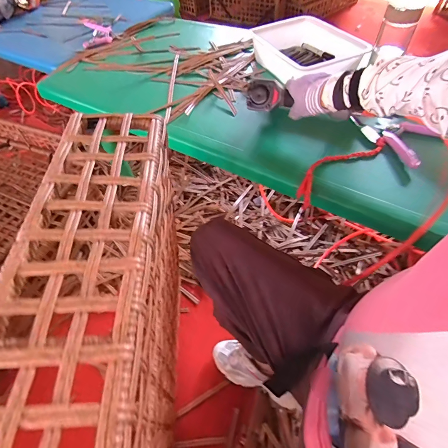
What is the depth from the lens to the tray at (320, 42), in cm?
76.2
